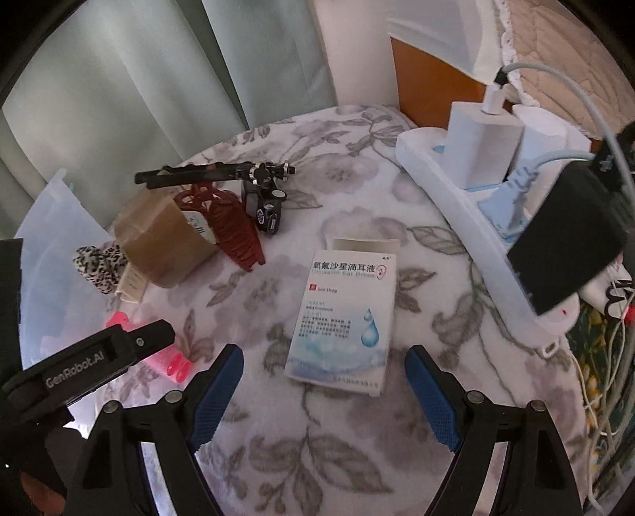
depth at the surface at <199, 282>: 18.6cm
measured depth of the surface at <133, 152>: 25.4cm
the surface at <342, 99> z-depth: 28.5cm
